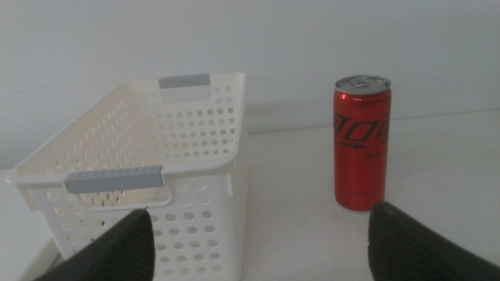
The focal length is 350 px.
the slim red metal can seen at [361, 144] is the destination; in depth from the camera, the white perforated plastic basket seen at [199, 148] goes closer
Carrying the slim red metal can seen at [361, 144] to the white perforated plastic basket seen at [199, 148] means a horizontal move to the left in the frame.
